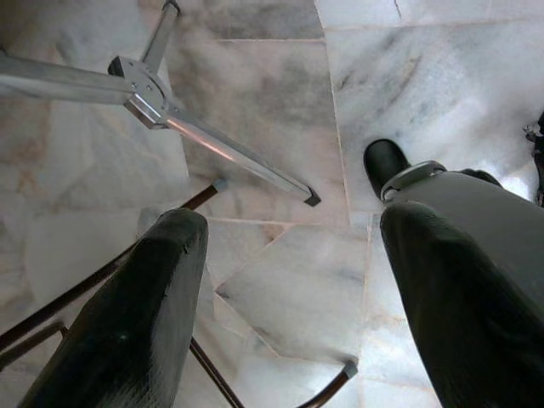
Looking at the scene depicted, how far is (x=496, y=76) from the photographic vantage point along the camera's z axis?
56.3 cm

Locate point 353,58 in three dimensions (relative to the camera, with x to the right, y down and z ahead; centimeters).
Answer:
(13.4, -24.8, 60.5)

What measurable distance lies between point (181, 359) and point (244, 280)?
681 millimetres

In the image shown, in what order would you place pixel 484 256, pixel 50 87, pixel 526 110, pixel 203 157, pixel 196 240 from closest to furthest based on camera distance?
pixel 484 256, pixel 196 240, pixel 50 87, pixel 526 110, pixel 203 157

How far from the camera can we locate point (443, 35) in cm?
56.8

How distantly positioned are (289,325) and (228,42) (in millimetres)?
580

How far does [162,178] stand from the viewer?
751 millimetres

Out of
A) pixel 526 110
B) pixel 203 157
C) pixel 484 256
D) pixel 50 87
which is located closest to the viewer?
pixel 484 256

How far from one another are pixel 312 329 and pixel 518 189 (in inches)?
18.22

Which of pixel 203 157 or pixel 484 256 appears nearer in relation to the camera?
pixel 484 256

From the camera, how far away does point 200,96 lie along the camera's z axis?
0.69m

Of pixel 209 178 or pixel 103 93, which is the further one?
pixel 209 178

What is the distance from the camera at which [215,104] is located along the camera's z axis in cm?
68.3

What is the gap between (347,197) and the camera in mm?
654

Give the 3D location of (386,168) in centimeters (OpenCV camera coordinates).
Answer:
(18.9, -5.5, 59.9)

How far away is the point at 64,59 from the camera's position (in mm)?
789

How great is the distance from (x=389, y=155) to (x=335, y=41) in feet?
0.72

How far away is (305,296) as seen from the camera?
2.353 ft

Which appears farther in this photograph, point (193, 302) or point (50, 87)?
point (50, 87)

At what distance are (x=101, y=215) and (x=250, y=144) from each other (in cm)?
42.2

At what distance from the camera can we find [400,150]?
2.007 feet

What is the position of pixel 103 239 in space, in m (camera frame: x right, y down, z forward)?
(-0.418, 0.093, 0.841)

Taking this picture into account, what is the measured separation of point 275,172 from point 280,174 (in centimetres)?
1.2
